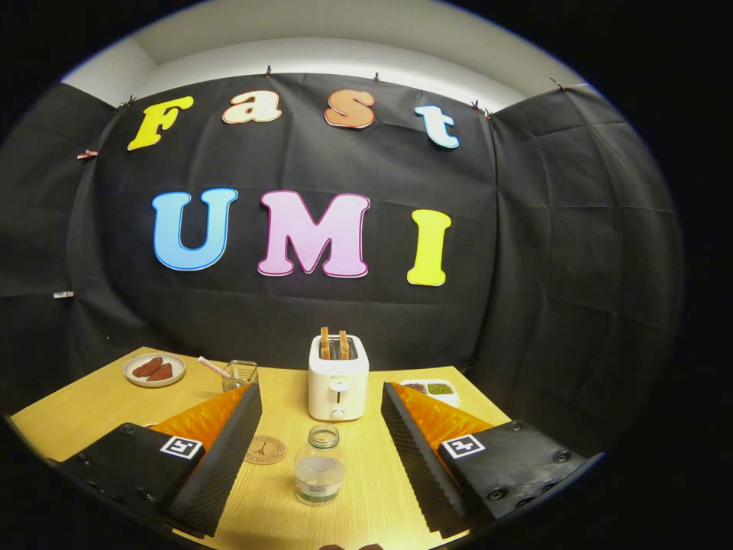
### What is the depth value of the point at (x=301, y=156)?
739mm

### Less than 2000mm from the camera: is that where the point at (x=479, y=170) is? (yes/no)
yes

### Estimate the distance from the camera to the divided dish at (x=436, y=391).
564mm

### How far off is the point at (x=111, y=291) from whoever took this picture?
589mm

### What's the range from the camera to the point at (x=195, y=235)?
666mm

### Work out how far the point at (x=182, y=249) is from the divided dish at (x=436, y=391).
909mm

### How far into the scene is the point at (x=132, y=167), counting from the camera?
575mm

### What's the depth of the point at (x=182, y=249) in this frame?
656mm

